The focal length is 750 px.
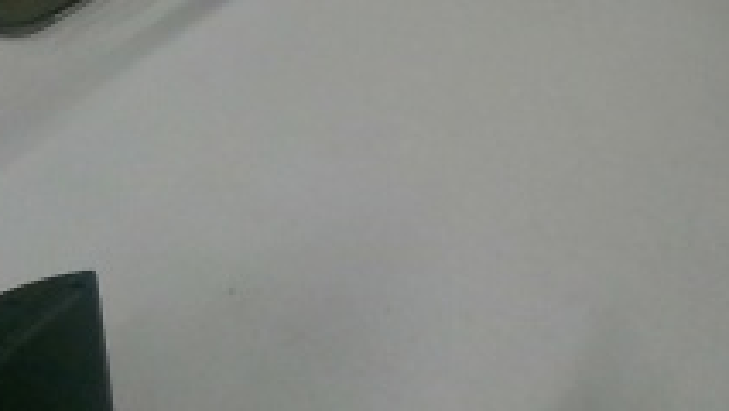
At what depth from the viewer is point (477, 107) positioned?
21.1 centimetres

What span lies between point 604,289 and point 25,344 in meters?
0.133

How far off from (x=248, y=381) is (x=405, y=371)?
1.26 inches

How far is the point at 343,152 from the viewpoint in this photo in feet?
0.636

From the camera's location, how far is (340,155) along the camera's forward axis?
0.192 meters

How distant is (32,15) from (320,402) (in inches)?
5.48

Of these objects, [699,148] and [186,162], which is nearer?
[186,162]

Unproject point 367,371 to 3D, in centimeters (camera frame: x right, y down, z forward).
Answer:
(0.1, 3.4, 15.1)

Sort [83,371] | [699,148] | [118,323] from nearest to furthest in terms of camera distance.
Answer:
[83,371] → [118,323] → [699,148]

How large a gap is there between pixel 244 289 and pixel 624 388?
0.276ft

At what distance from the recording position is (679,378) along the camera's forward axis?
6.14 inches

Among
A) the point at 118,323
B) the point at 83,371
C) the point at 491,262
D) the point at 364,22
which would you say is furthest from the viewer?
the point at 364,22

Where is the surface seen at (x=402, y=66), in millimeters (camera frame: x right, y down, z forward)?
(11, -40, 221)

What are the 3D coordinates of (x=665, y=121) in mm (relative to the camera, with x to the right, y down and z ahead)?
(89, -25, 216)

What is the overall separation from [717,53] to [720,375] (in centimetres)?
12.8

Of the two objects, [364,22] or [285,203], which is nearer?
[285,203]

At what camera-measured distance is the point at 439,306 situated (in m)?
0.164

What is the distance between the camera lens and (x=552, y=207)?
0.188 metres

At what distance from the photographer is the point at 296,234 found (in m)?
0.174

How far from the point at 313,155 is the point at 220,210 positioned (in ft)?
0.095

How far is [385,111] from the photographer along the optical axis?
20.6cm

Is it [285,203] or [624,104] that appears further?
[624,104]

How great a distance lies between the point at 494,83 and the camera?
0.219 meters
